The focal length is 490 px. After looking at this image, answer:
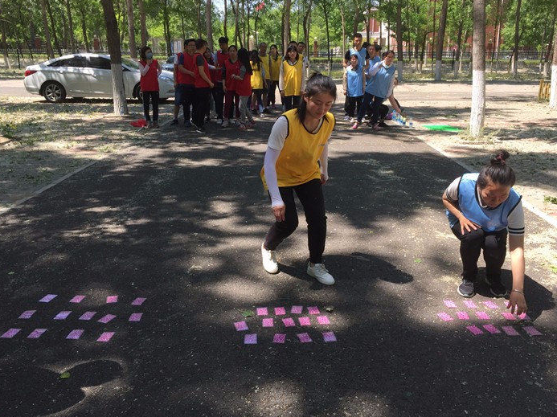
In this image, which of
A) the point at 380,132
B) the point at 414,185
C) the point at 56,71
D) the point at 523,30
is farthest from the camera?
the point at 523,30

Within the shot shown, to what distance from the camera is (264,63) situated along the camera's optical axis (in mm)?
14142

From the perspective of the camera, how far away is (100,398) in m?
2.72

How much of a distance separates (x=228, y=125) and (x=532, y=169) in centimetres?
706

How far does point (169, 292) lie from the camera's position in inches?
154

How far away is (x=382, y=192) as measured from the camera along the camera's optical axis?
21.6 ft

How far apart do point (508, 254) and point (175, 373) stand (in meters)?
3.40

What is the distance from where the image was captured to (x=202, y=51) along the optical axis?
10867mm

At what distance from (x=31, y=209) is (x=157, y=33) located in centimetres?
6645

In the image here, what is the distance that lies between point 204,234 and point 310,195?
167cm

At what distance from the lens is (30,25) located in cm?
5447

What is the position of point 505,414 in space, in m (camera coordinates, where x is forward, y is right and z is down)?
(2.57, 1.20, 1.09)

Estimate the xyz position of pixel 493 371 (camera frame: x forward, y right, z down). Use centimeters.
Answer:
(292, 129, 98)

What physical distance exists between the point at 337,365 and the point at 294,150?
1579mm

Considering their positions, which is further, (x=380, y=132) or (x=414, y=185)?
(x=380, y=132)

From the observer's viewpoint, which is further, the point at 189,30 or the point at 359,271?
the point at 189,30

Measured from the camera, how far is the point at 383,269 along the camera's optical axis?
4.33 m

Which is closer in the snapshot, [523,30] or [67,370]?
[67,370]

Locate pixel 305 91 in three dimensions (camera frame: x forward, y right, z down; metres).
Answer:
(3.44, 0.19, -0.82)

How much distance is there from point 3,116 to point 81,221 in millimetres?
9936

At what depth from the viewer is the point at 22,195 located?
6.54 metres

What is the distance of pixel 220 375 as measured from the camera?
2.91 m

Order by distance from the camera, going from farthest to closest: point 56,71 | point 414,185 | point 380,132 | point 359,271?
1. point 56,71
2. point 380,132
3. point 414,185
4. point 359,271
